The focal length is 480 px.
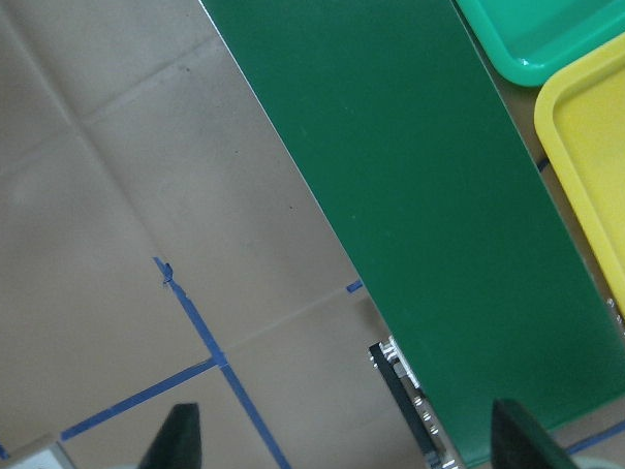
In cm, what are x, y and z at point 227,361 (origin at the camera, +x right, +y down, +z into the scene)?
(-8.0, 12.0, 45.2)

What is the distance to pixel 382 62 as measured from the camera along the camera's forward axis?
33.5 centimetres

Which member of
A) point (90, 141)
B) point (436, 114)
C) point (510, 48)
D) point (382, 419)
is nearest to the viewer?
point (436, 114)

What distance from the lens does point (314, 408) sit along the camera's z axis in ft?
1.50

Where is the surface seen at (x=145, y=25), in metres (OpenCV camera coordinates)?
(-0.142, -0.178, 0.405)

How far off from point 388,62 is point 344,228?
12.2 cm

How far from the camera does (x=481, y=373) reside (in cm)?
36.8

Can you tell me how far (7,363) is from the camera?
463 millimetres

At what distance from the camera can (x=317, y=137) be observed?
34.5cm

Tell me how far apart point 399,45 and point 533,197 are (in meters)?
0.14

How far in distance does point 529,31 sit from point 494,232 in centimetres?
17.6

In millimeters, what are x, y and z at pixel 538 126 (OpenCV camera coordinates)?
(178, -85, 376)

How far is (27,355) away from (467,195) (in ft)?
1.41

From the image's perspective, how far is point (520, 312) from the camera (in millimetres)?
360

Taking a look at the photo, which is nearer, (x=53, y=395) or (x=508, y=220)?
(x=508, y=220)

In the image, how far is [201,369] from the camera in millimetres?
455

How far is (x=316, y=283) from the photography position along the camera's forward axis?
1.432 ft

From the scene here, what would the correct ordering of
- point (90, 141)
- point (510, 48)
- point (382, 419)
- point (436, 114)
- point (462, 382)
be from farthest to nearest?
point (382, 419) > point (90, 141) > point (510, 48) > point (462, 382) > point (436, 114)

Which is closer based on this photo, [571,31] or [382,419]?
[571,31]

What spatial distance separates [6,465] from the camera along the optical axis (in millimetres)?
479

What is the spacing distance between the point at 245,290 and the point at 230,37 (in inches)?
8.56

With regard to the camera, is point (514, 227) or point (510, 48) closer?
point (514, 227)

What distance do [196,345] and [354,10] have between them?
1.044ft
